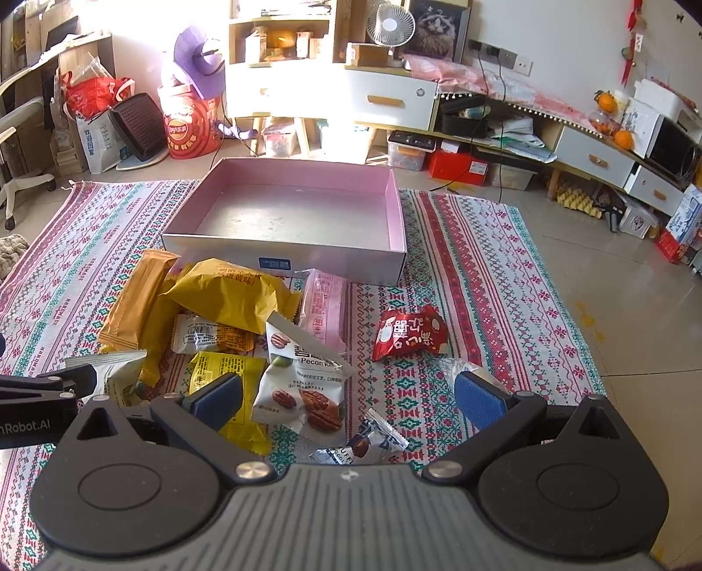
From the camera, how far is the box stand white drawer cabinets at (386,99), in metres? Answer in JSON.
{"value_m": 1.002}
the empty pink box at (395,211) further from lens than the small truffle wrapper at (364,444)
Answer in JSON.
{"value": true}
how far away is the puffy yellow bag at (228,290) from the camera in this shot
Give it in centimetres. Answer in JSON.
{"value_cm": 24.4}
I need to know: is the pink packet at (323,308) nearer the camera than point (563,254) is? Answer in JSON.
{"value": true}
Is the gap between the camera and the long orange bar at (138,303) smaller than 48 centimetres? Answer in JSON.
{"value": true}
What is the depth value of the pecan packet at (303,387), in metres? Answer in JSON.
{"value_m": 0.207}
